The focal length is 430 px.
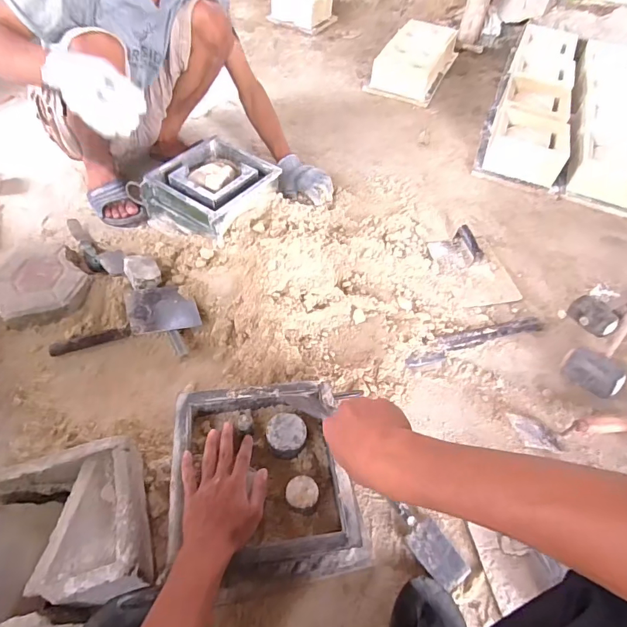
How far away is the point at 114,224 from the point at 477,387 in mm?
902

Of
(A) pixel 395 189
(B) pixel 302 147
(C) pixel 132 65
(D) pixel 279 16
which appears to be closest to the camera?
(C) pixel 132 65

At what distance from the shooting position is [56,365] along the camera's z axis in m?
0.818

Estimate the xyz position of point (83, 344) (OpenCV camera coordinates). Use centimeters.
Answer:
(-43.6, 5.9, 82.0)

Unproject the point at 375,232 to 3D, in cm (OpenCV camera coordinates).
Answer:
(15.1, -19.9, 106.1)

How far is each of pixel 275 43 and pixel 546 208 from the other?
3.856 feet

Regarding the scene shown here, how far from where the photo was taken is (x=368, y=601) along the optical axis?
0.616 metres

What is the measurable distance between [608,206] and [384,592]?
3.673 feet

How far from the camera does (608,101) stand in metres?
1.330

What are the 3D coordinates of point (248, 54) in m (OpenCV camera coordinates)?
(-0.241, -0.965, 1.610)

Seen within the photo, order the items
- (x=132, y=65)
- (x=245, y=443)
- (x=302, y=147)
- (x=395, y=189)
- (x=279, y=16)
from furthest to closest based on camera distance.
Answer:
(x=279, y=16) > (x=302, y=147) > (x=395, y=189) > (x=132, y=65) > (x=245, y=443)

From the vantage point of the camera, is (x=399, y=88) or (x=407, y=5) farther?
(x=407, y=5)

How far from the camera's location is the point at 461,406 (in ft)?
2.684

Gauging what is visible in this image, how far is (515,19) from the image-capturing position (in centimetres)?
168.9

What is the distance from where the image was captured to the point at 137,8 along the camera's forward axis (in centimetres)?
85.4

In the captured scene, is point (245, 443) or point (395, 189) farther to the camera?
point (395, 189)

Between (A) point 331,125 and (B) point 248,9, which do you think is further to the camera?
(B) point 248,9

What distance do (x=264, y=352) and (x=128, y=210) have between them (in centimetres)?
54.0

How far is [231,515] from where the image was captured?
51.8 centimetres

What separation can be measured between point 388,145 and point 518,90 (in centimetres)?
46.8

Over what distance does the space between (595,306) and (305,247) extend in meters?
0.623

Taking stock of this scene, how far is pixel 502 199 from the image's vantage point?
46.80 inches

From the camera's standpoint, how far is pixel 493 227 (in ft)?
3.707
